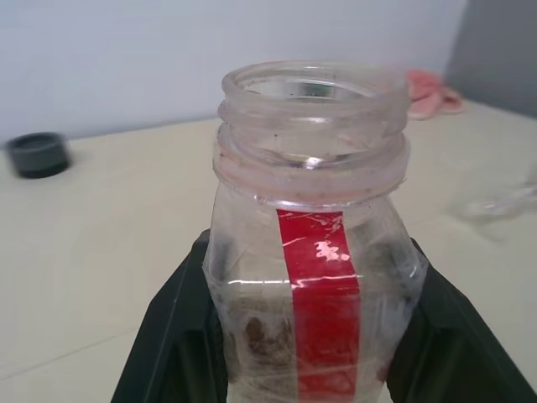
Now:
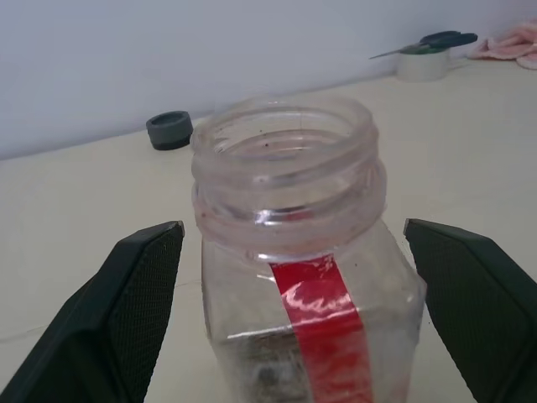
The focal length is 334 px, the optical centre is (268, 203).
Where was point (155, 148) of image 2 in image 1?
[18, 175]
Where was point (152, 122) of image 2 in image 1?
[14, 145]
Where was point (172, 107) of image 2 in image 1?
[45, 126]
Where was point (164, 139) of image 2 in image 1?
[29, 166]
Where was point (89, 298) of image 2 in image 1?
on the gripper
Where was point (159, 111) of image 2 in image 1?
[26, 128]
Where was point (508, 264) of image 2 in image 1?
on the gripper
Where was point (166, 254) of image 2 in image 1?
on the gripper
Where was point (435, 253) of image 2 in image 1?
on the gripper
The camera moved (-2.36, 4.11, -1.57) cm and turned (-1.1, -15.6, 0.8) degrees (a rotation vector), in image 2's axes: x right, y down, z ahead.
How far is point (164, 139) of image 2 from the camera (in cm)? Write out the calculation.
In image 1: (29, 166)
Lens distortion: small
Corrected for the turn = (29, 166) rotated by (1.1, 15.6, -0.8) degrees = (146, 167)
Shift in y = 167 - 139 = 28 px
Pixels from centre = 167 - 203 = -36 px
Depth = (focal length * move down - pixels from centre * move ahead) / shift = (334 * 4.11 - (-36) * (-1.57)) / 28 = (1372.74 - 56.52) / 28 = 1316.22 / 28 = 47.0 cm
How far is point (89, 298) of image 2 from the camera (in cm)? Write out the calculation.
In image 1: it moves with the camera, so can't triangulate
Depth ≈ 6.2 cm
